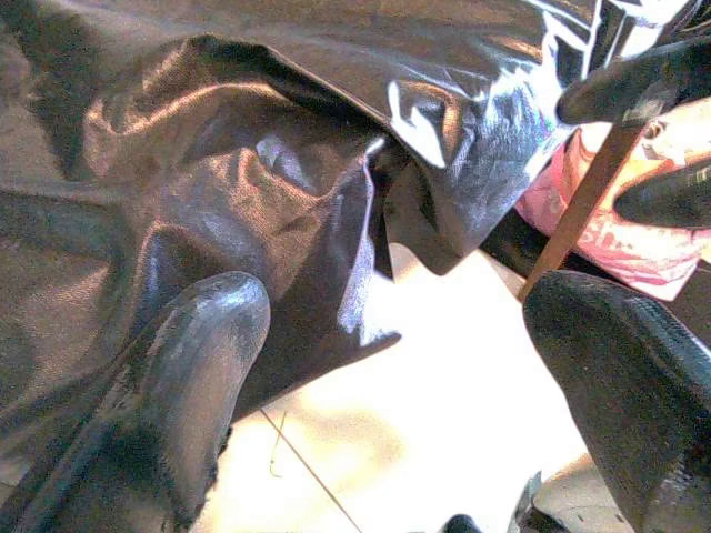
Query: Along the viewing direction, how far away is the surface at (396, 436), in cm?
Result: I'd estimate 75.4 centimetres.
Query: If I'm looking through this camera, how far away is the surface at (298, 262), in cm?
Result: That's 14.1 centimetres.
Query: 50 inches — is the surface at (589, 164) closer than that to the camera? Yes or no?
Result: yes
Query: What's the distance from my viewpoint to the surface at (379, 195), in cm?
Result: I'd estimate 14.8 centimetres.
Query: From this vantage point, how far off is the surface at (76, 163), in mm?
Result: 132 millimetres or so.
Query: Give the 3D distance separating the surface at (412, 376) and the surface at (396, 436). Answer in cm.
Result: The distance is about 11.7 centimetres.
